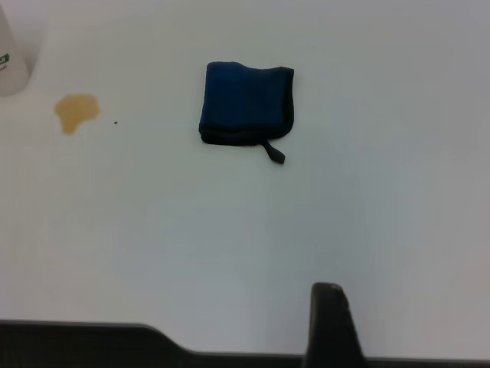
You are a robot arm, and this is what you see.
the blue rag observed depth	566 millimetres
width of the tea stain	52 millimetres
